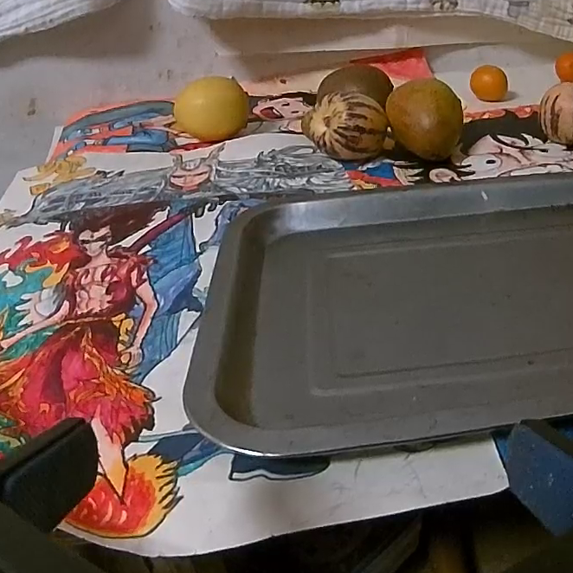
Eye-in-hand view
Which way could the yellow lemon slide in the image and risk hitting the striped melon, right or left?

right

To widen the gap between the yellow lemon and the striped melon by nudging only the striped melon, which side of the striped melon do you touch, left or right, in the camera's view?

left

